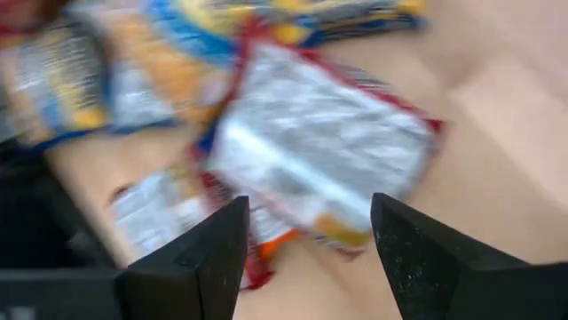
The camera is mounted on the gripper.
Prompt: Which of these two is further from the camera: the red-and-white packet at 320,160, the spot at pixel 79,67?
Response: spot at pixel 79,67

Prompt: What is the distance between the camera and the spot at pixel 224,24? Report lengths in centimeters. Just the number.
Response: 20.3

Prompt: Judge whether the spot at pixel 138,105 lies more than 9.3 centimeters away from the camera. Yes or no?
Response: yes

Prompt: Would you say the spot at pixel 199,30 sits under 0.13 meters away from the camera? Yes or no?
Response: no

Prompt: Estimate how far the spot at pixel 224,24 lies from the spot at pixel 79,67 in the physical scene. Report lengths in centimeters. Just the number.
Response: 13.7

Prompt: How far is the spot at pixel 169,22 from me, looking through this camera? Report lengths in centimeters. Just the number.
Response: 21.2

